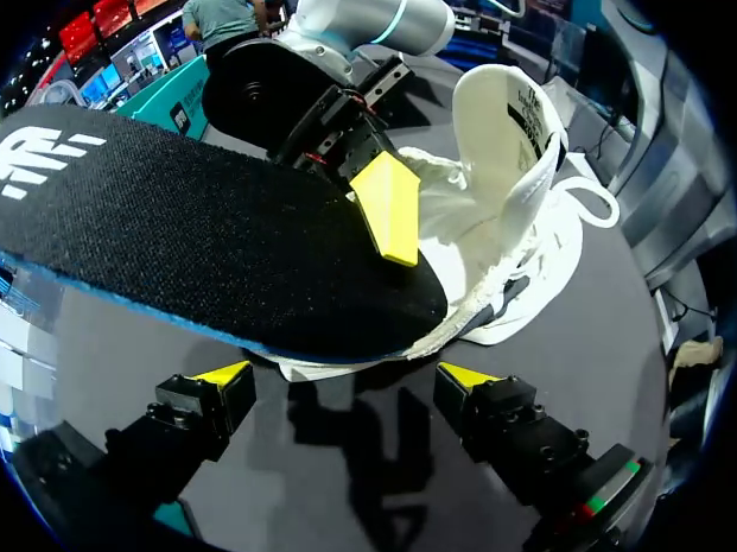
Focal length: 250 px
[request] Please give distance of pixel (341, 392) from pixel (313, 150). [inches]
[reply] 6.4 inches
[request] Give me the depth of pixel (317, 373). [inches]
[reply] 6.7 inches
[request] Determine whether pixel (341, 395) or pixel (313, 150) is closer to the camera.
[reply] pixel (313, 150)
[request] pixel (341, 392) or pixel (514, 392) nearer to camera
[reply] pixel (514, 392)
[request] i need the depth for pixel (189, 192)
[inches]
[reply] 1.9 inches
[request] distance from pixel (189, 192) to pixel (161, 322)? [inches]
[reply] 9.0 inches
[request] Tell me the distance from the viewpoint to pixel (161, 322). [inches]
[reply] 7.4 inches
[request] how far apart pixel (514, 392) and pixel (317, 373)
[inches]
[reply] 5.4 inches
